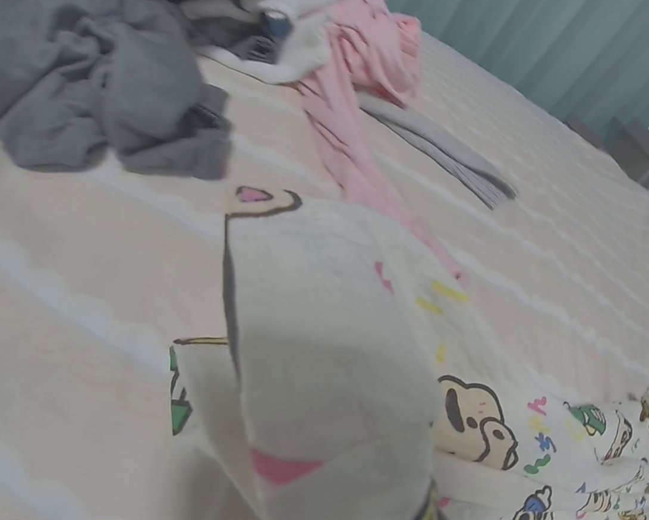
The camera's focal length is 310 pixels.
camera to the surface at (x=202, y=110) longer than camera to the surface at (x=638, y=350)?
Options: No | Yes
No
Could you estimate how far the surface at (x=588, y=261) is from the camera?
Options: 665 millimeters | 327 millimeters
327 millimeters
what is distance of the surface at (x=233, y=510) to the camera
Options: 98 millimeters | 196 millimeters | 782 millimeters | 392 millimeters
98 millimeters
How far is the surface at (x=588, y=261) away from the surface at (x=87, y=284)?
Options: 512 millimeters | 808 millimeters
512 millimeters
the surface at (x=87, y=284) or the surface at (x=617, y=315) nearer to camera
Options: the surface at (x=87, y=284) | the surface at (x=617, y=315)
the surface at (x=87, y=284)
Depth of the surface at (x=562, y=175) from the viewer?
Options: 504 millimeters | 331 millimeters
504 millimeters
